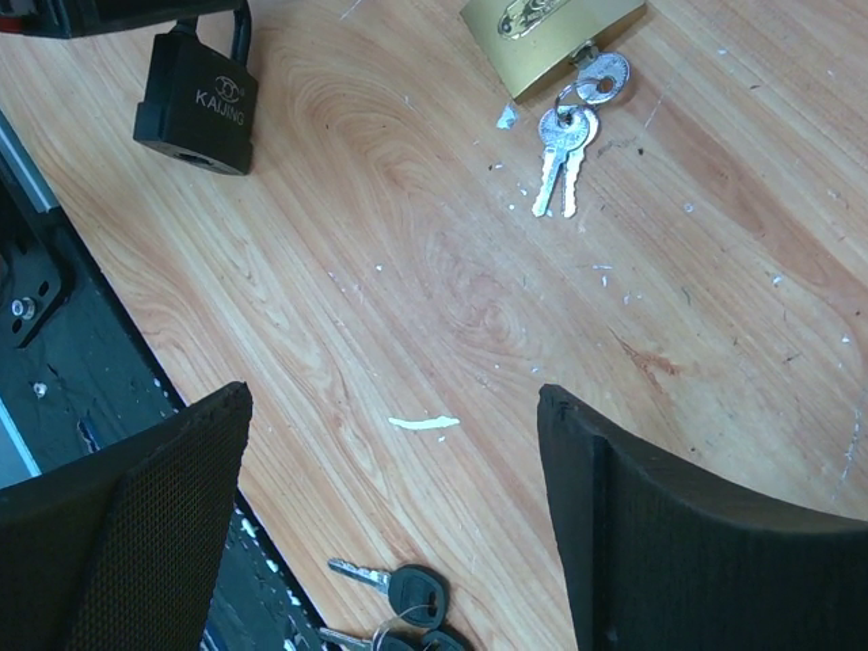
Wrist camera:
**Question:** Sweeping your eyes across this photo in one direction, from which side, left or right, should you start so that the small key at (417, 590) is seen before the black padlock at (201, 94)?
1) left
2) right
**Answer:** 2) right

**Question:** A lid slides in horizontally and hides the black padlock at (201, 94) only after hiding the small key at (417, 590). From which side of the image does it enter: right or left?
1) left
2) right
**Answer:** 2) right

